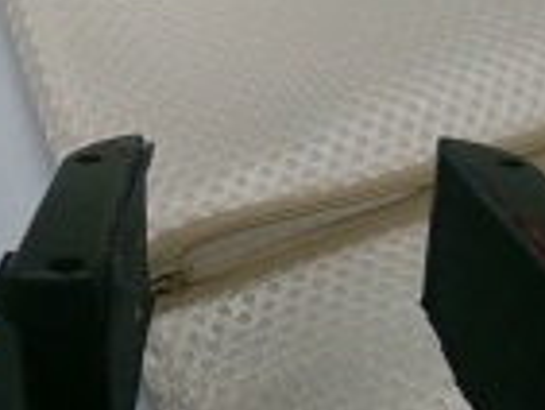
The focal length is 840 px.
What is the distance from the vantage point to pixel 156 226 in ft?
0.527

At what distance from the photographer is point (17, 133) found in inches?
7.14

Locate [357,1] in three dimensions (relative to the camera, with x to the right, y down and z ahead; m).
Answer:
(0.021, -0.052, 0.215)

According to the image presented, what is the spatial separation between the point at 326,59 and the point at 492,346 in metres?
0.124

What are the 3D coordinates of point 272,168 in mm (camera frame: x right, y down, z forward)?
(0, -8, 169)

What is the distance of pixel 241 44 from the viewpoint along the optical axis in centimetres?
20.3

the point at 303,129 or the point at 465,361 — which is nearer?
the point at 465,361

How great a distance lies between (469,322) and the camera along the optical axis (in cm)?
9.5

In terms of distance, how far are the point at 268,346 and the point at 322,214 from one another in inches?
1.15

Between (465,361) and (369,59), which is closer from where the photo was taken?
(465,361)

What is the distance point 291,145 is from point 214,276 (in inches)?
1.27

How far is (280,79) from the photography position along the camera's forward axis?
19.8 centimetres

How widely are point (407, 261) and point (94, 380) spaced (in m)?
0.104

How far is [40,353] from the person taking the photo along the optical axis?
0.076 meters

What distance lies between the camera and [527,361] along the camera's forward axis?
3.20 inches

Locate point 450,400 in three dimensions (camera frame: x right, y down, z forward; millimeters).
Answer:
(30, 33, 147)

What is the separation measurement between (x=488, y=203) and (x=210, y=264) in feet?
0.269

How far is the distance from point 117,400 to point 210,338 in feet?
0.252

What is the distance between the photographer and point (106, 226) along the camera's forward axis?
84 mm

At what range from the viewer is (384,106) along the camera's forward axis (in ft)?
0.604
